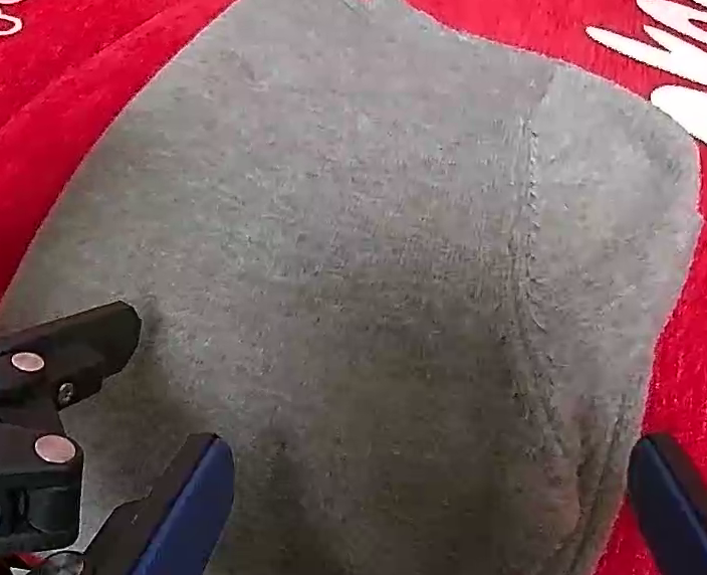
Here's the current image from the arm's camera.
Operator: Could you estimate how much farther the spot at (606, 16) is from the camera than the spot at (294, 51)?
Robot: 11 centimeters
Operator: Could you estimate how much farther the spot at (199, 371) is from the camera than the spot at (366, 533)?
Robot: 2 centimeters
Operator: Could you estimate how much farther the spot at (300, 69) is from the camera than the spot at (531, 539)?
Robot: 11 centimeters
Operator: Quick one: depth of the spot at (113, 91)?
Robot: 30 centimeters
Operator: Using depth, how far is the spot at (300, 69) from the spot at (531, 539)?
Robot: 19 centimeters
